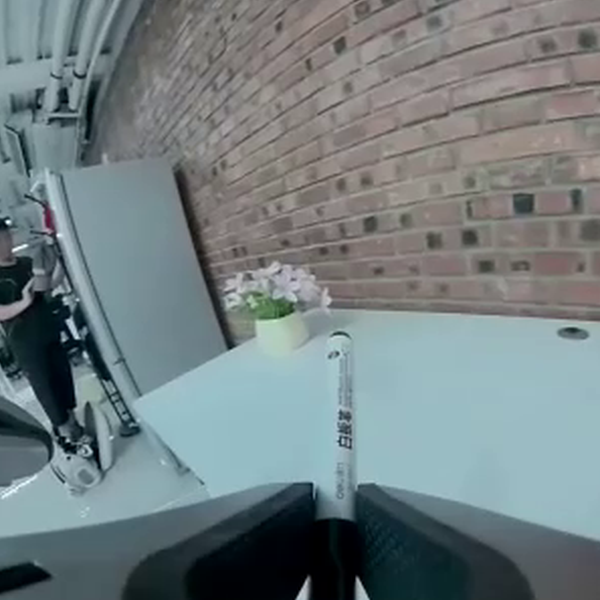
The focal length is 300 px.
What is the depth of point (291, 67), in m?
0.715
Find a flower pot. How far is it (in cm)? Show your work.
Pixel: (275, 334)
Edges: (257, 340), (306, 329)
Size in the image = sqrt((306 - 257)^2 + (340 - 329)^2) = 50 px
Actual size: about 12.2 cm
Depth = focal length * actual size / size in the image = 300 * 12.2 / 50 = 73.2 cm
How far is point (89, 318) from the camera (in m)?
1.105
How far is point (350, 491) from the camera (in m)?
0.109
